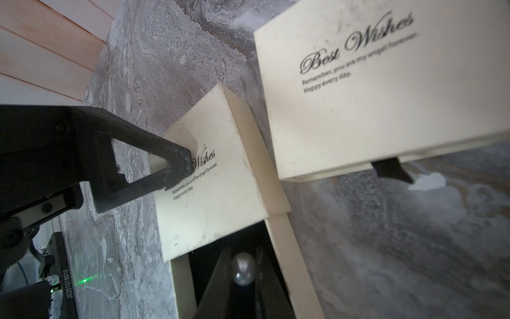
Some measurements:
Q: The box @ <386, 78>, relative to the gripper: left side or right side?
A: Right.
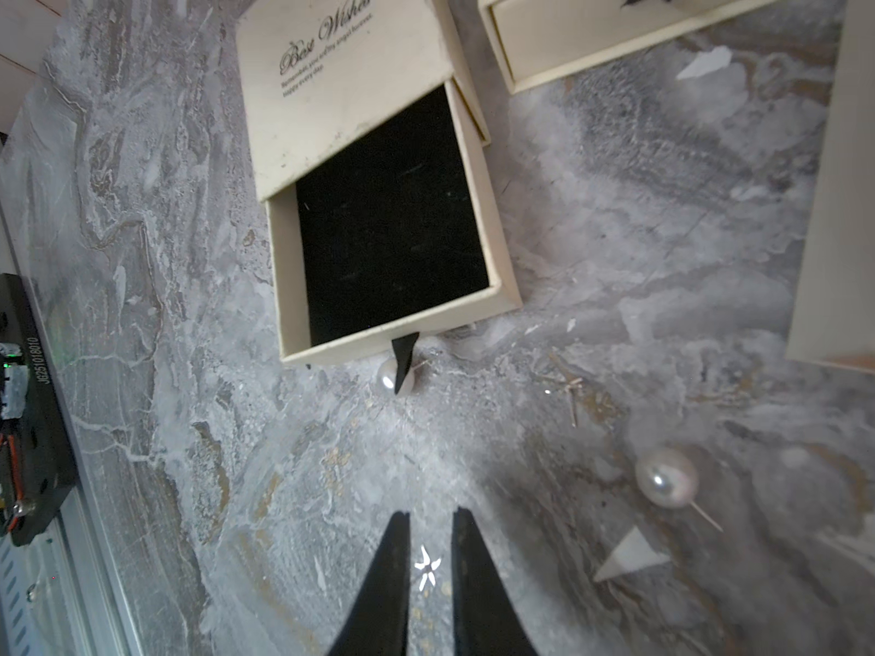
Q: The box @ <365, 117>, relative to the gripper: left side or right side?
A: Left.
